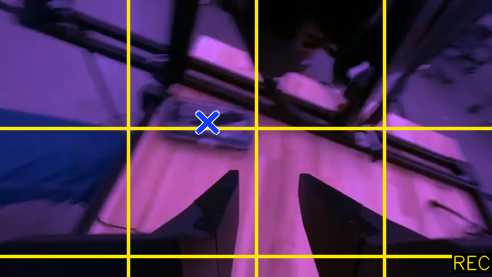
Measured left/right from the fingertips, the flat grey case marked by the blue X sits 7.6cm to the left.
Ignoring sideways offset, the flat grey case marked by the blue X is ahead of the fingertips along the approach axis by 30.0cm.
